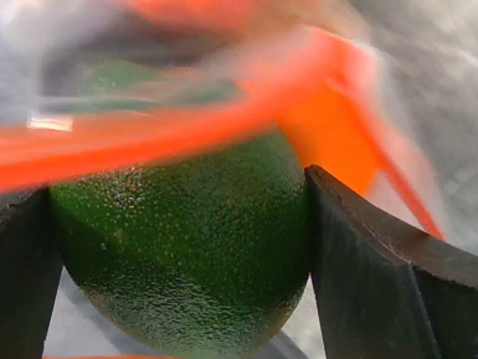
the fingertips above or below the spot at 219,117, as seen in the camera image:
below
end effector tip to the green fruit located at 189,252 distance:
4.4 cm
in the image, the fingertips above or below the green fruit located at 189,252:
above
